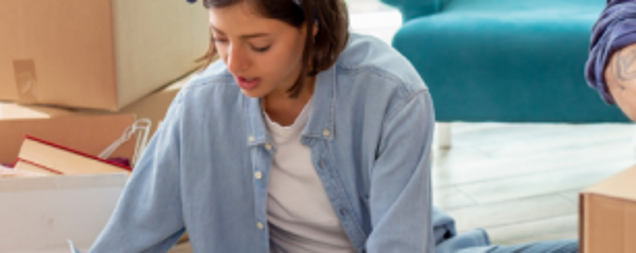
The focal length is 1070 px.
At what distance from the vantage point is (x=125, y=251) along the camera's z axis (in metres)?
1.34

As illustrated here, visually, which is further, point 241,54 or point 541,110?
point 541,110

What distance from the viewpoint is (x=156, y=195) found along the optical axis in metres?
1.34

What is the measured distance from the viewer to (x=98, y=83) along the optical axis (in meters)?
1.79

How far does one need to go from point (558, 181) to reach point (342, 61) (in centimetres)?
108

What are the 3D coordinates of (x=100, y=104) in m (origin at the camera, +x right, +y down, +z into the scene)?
(-0.35, -0.04, 1.80)

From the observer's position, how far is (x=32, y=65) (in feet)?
5.91

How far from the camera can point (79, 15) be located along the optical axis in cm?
175

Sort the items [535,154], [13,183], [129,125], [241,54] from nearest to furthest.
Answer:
1. [241,54]
2. [13,183]
3. [129,125]
4. [535,154]

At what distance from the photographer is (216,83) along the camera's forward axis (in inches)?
52.9

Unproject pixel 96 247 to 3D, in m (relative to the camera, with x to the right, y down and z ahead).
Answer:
(-0.27, 0.15, 1.35)

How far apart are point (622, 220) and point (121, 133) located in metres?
1.21

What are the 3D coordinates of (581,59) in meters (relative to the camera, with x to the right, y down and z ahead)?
(0.48, -0.12, 1.92)

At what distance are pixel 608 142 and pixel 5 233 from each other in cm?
154

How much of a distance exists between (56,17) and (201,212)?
58 centimetres

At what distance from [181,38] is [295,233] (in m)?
0.74

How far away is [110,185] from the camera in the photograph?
1.49 metres

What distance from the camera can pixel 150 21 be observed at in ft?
6.14

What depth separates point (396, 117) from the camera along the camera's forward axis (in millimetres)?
1290

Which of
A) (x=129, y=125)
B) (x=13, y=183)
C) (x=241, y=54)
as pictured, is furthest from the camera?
(x=129, y=125)

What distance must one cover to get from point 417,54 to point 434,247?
69 centimetres

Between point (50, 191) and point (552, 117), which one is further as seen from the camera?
point (552, 117)

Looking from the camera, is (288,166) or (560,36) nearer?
(288,166)
